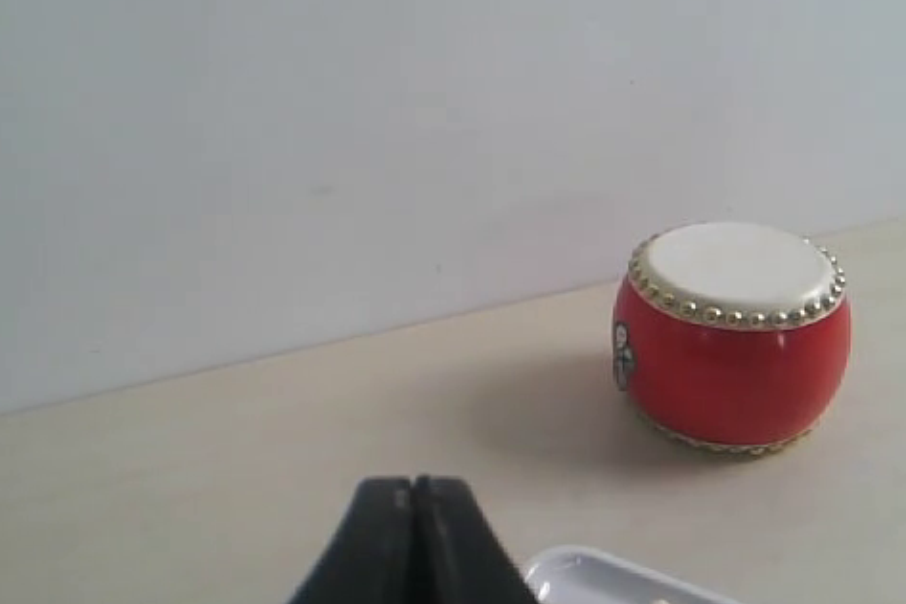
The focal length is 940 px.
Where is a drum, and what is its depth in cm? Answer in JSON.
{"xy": [732, 309], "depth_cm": 53.4}
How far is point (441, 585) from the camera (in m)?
0.09
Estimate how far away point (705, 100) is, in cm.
71.6
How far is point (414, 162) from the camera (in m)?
0.67
